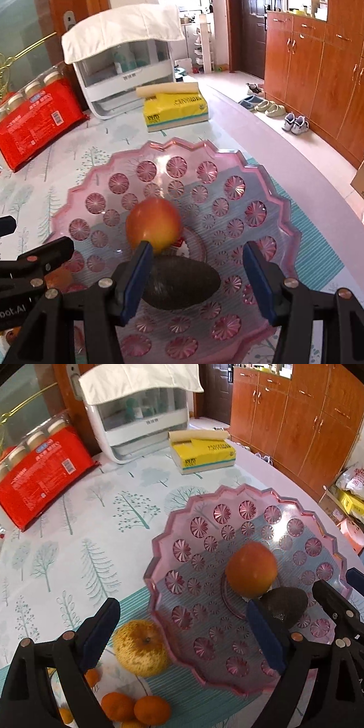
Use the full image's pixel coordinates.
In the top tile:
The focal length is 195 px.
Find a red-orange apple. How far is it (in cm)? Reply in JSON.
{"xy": [154, 223], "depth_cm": 18.9}
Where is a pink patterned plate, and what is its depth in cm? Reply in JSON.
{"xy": [92, 179], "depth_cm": 23.7}
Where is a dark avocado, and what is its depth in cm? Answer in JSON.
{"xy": [180, 281], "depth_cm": 16.2}
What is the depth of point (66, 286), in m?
0.16
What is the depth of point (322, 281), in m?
0.18
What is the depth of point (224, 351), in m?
0.11
